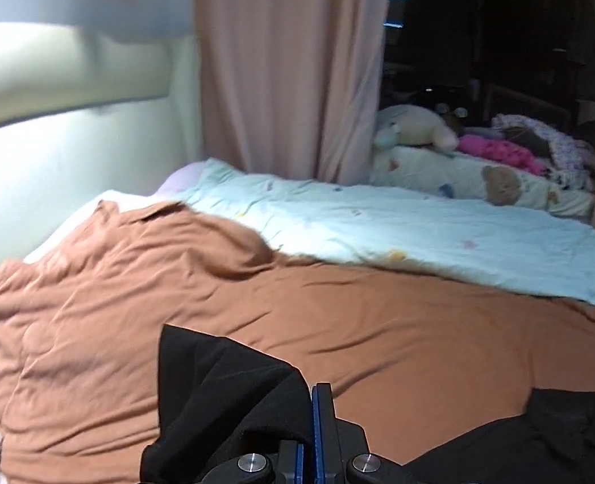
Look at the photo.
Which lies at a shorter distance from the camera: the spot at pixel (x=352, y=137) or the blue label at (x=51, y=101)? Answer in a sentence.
I can't find the blue label in this picture.
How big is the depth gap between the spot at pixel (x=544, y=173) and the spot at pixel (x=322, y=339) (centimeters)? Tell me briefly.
73.2 cm, approximately.
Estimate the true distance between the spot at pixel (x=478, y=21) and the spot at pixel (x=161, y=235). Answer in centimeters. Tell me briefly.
~207.2 cm
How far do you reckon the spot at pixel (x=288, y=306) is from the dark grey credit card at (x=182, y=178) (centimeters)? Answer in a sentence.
I don't see any dark grey credit card in this image.
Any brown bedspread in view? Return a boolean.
True
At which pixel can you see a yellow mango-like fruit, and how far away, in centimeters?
I can't answer that: there isn't a yellow mango-like fruit in the photo.
